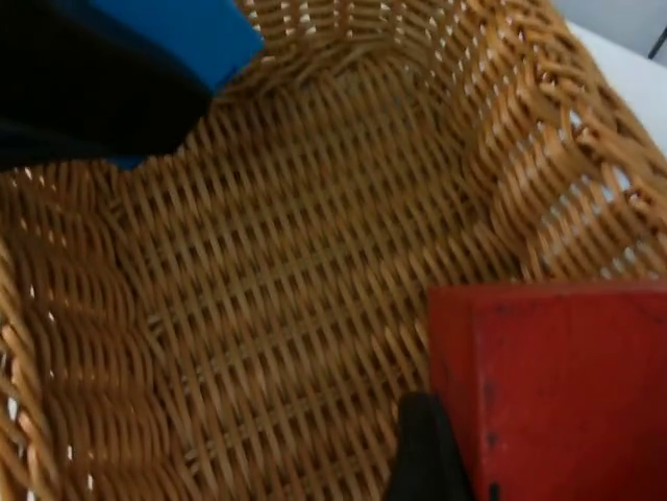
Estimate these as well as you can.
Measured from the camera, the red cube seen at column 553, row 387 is 8 cm away.
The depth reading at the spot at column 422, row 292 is 23 cm.
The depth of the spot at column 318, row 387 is 21 cm.
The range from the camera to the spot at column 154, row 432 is 20 cm.
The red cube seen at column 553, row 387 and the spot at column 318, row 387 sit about 14 cm from each other.
